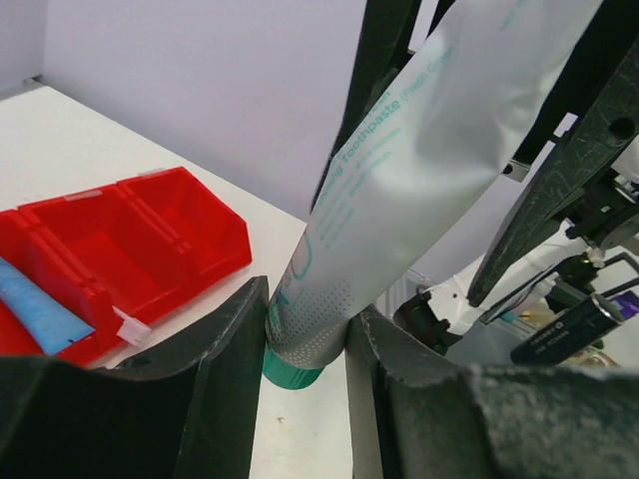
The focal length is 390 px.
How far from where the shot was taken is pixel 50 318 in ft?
1.28

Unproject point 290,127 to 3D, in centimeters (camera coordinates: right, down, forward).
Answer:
(-5.2, -22.1, 74.3)

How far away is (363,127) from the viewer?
0.09 metres

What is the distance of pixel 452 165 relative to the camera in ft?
0.27

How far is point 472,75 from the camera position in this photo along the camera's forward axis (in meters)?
0.07

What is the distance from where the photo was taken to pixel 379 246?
96mm

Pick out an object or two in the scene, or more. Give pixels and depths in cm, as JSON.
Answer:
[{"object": "blue toothpaste", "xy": [39, 307], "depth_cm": 39.2}]

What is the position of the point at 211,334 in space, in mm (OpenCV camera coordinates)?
(-24, 21, 90)

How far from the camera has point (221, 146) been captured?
78.1 cm

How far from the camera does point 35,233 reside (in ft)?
1.34

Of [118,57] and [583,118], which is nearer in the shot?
[583,118]

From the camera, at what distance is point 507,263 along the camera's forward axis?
150 mm

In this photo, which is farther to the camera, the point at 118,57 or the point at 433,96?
the point at 118,57

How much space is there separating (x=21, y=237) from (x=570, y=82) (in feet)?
1.61

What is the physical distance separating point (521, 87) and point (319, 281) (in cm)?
6.4

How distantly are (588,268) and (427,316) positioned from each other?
1.12m

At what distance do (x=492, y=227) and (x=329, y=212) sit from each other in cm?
78.2
